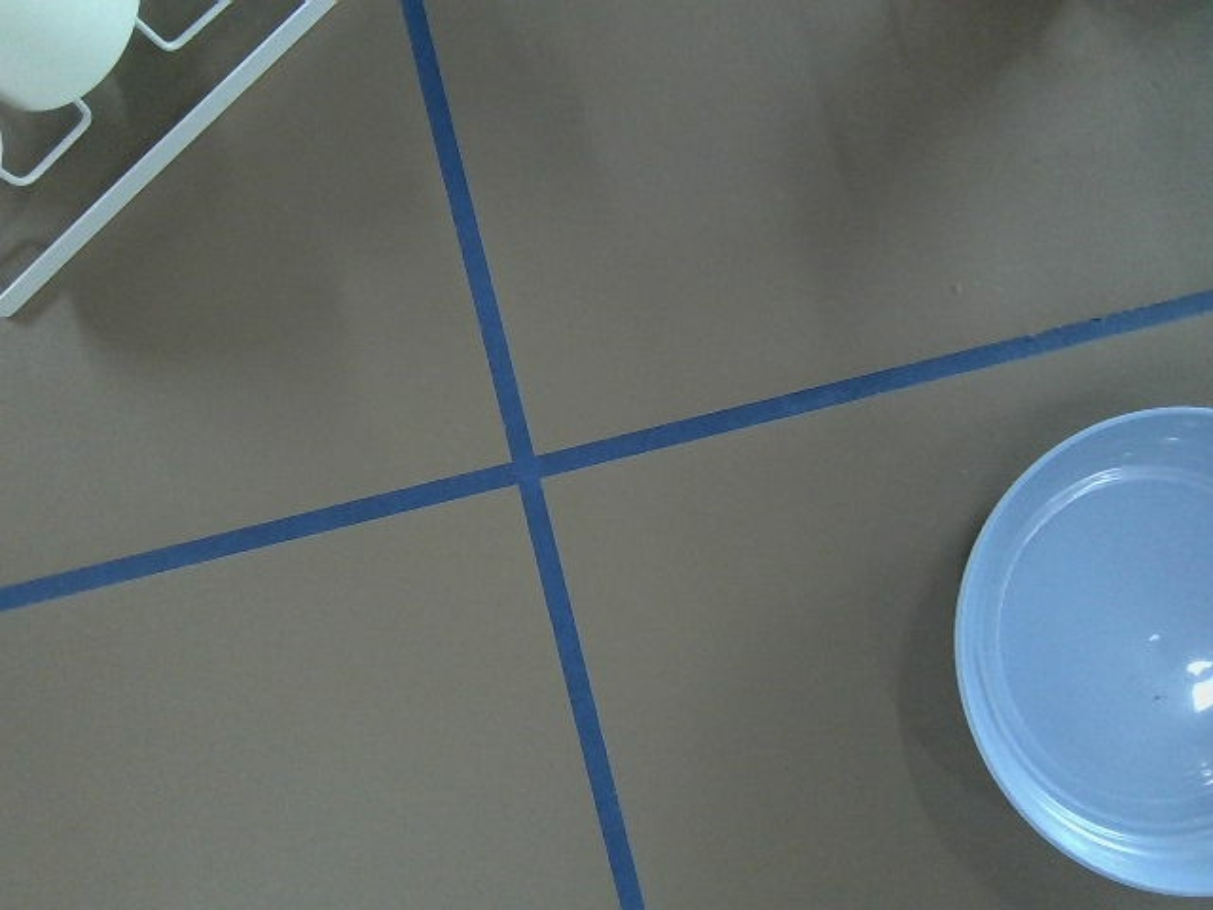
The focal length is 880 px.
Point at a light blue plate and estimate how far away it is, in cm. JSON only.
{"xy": [1117, 645], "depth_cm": 38.7}
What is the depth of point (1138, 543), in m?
0.390
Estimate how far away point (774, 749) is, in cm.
38.0
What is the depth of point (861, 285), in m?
0.394
